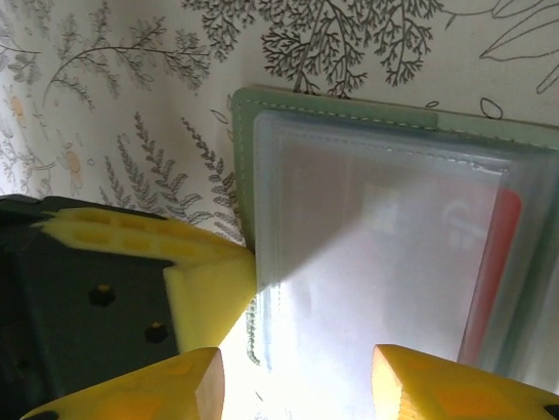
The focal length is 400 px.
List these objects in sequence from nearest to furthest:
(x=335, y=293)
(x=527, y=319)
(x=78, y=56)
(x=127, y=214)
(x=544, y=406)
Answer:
(x=544, y=406) < (x=527, y=319) < (x=335, y=293) < (x=127, y=214) < (x=78, y=56)

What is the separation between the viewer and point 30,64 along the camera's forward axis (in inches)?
8.00

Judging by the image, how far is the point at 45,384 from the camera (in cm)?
10.3

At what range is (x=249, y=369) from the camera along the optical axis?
0.170m

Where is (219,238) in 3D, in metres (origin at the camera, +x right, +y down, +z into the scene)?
(-0.020, 0.010, 0.138)

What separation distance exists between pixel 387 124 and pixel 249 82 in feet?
0.149

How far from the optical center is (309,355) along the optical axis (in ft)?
0.429

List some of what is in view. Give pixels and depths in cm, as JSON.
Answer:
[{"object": "red credit card", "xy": [498, 276], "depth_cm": 8.2}, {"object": "top sleeve", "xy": [373, 234], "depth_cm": 9.8}]

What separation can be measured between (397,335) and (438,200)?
0.039m

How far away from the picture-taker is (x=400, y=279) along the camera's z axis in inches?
3.82

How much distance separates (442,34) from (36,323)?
0.111 m

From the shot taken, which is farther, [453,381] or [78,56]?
[78,56]

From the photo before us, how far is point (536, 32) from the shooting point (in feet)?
0.233

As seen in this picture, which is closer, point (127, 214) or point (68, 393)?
point (68, 393)

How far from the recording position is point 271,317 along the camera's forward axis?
13.5 cm

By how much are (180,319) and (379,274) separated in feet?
0.175

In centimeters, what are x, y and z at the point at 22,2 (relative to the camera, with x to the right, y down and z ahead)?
(-11.9, -9.6, 18.7)

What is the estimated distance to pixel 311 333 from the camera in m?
0.125
